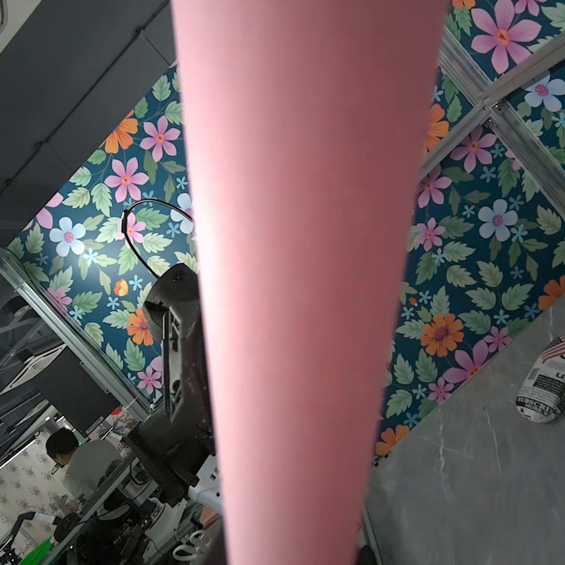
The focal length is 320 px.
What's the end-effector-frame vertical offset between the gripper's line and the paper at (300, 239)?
2.7 in up
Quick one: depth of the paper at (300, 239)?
2.0 in
